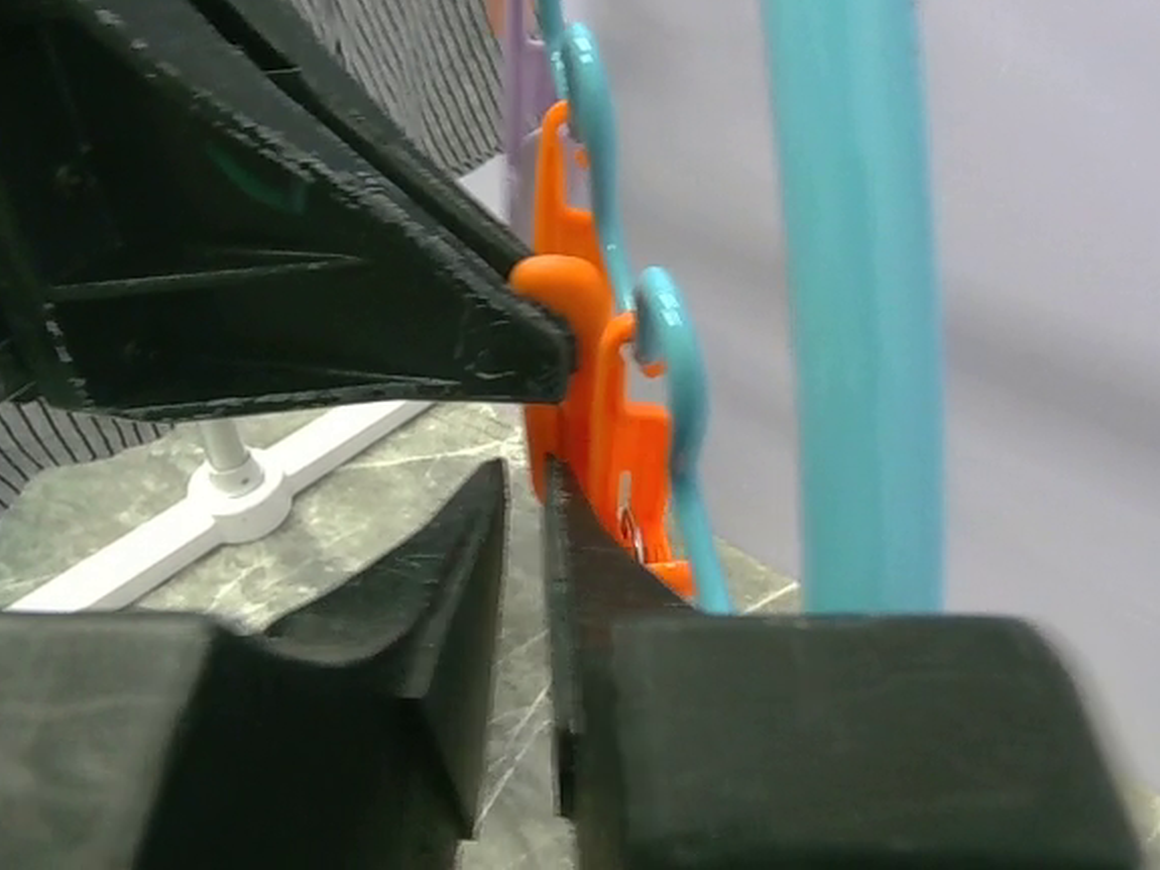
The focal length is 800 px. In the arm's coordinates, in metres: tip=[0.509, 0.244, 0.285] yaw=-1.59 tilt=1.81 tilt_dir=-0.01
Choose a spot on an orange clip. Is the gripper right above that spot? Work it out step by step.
Orange clip: at (586, 406)
Where the gripper would land: (522, 480)
Error right in the picture: about 0.011 m
Error up in the picture: about -0.001 m
Picture right, in the arm's axes = (cos(yaw), sin(yaw)) = (cos(-1.59), sin(-1.59)) = (-0.019, -1.000)
Picture up, in the arm's axes = (-sin(yaw), cos(yaw)) = (1.000, -0.019)
Move = error right * picture right + error up * picture up = 0.011 * (-0.019, -1.000) + (-0.001) * (1.000, -0.019) = (-0.001, -0.011) m
Target = tip + move = (0.509, 0.244) + (-0.001, -0.011) = (0.508, 0.233) m
Distance to move = sqrt((-0.001)^2 + (-0.011)^2) = 0.011 m
Lined up (within 0.02 m)? 0.011 < 0.02, so yes
